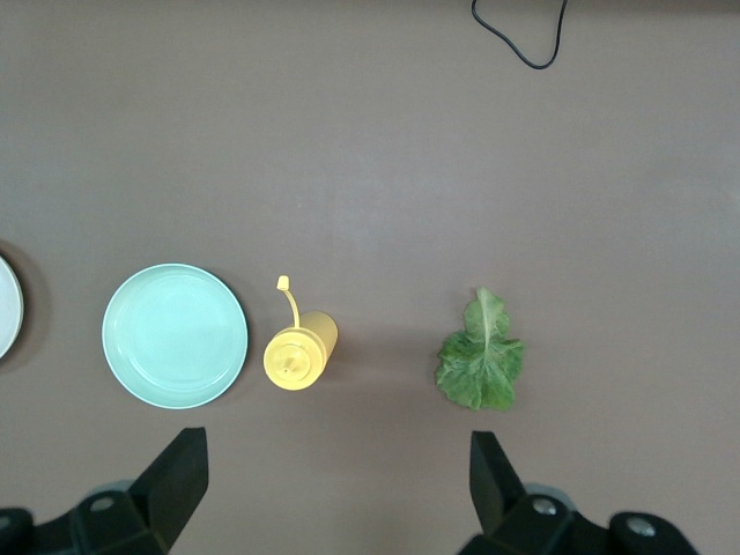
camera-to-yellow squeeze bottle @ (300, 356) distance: 44.9 cm.
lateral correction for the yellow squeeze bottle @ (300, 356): Left.
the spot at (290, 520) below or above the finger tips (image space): Below.
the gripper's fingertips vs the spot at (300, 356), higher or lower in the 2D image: Lower.
